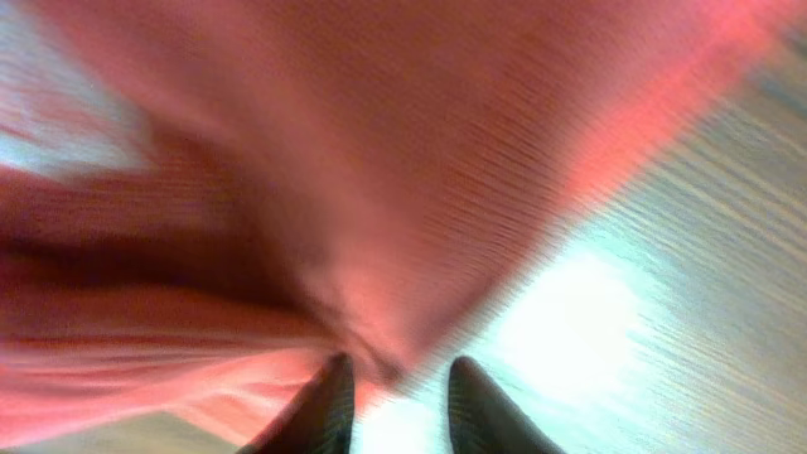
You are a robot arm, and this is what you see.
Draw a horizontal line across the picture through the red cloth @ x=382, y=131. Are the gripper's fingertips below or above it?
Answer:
below
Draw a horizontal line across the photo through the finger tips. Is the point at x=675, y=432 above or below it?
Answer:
below
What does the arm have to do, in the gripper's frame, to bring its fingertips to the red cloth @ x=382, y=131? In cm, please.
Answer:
0.4 cm left / 5.0 cm up / 2.8 cm forward
